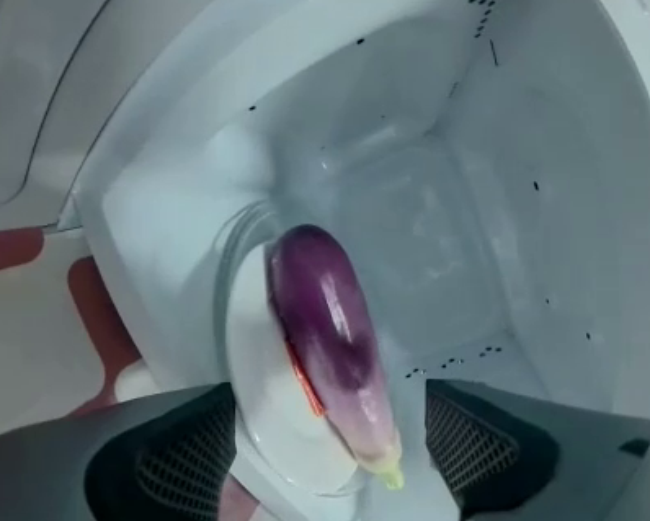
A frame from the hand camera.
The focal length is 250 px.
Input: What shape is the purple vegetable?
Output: It is long and rounded, with a narrower end at the stem.
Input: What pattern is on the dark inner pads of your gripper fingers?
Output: A raised grid pattern
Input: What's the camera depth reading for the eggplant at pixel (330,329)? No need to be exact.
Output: 111 millimeters
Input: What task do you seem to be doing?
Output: Picking up or placing an eggplant
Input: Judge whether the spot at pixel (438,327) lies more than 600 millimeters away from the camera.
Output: No
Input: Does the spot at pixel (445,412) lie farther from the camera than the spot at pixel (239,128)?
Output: No
